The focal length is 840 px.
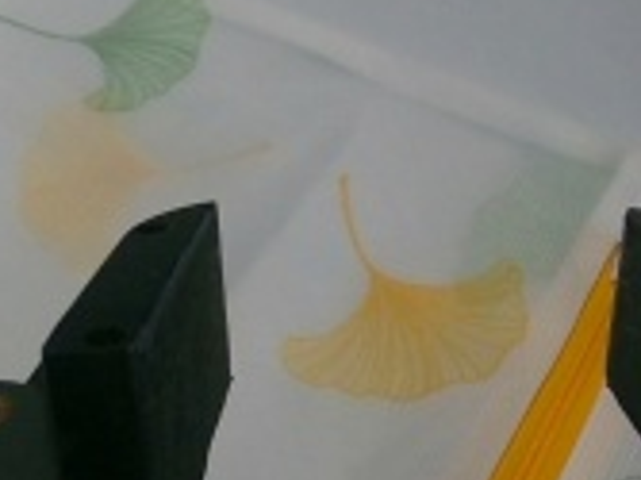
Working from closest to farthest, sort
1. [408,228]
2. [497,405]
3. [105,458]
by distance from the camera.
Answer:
[105,458]
[497,405]
[408,228]

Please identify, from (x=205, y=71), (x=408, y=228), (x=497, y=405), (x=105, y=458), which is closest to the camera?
(x=105, y=458)

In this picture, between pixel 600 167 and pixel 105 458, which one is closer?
pixel 105 458

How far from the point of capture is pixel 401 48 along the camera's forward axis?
0.756 ft

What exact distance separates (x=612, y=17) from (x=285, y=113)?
0.10m

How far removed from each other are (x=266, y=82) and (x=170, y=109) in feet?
0.09

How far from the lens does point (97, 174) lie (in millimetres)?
208

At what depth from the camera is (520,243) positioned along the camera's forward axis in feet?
0.63

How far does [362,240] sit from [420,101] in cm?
4.7

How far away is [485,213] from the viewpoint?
0.648 ft

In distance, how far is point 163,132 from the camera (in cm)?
21.5

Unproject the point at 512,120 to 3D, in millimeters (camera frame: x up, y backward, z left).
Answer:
(30, -214, -49)

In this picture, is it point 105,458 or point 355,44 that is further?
point 355,44

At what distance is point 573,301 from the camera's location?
0.18 m

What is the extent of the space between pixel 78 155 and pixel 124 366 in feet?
0.48

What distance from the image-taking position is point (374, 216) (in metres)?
0.20

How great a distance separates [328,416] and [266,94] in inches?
3.63

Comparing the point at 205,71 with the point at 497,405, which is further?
the point at 205,71

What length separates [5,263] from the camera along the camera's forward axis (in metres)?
0.19

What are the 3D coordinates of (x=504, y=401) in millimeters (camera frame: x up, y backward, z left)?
(-33, -169, -38)

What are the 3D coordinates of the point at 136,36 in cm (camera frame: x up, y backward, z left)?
(5.6, -23.6, 5.0)

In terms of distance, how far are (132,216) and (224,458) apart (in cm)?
6.5

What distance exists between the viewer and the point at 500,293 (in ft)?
0.60
